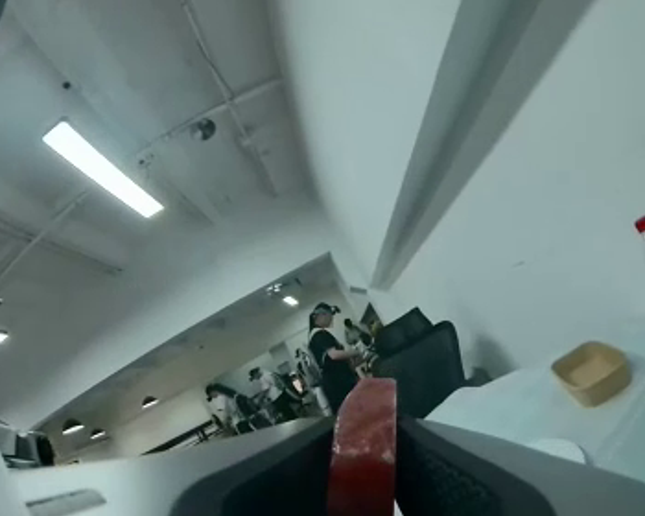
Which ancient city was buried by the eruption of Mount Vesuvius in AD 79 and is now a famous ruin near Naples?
Pompeii
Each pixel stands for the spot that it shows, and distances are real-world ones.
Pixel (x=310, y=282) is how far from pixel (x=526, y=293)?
approx. 415.5cm
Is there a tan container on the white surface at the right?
Yes, a tan container sits on the white surface.
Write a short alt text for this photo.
A tilted view of a white room with a red object between dark gripper parts and people working in the background.
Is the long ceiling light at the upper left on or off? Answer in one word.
On
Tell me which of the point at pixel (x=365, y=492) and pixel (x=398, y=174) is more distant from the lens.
pixel (x=398, y=174)
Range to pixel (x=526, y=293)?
approx. 83.4cm
